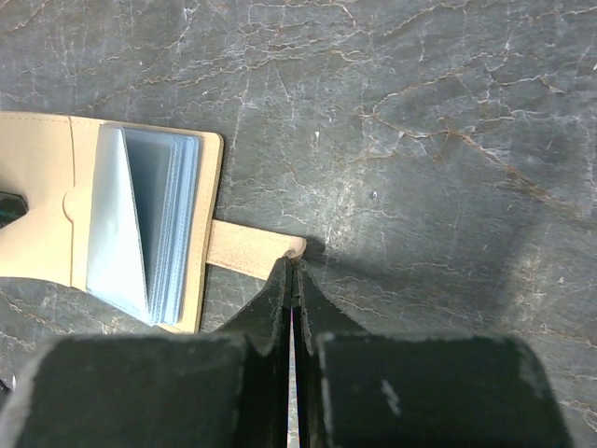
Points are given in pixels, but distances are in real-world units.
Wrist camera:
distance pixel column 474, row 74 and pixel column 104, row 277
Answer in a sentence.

It comes to 205 mm.

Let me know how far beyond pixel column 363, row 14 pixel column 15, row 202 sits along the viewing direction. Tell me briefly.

Close to 62 mm.

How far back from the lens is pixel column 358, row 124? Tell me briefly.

Close to 145 mm.

